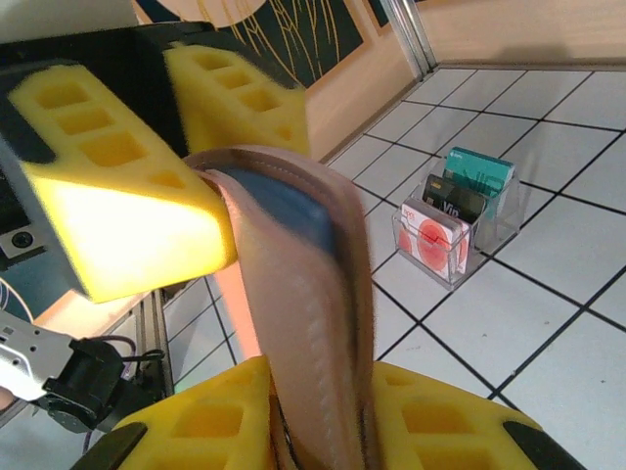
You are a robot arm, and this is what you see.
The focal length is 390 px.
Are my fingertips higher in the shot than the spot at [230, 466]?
yes

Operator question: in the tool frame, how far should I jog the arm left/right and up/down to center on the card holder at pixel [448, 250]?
5.2 inches right; 4.2 inches down

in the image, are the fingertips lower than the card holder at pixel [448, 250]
yes

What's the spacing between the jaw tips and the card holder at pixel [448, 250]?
12.5 inches

